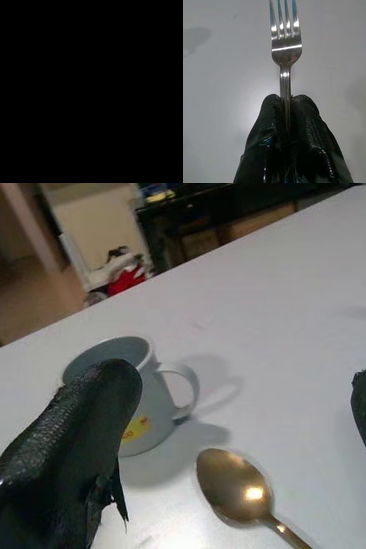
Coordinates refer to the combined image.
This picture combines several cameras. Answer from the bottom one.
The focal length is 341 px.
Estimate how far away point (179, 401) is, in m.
0.340
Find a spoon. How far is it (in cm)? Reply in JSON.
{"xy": [239, 489], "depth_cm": 22.4}
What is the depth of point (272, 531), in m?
0.212
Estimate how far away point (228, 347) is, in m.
0.402
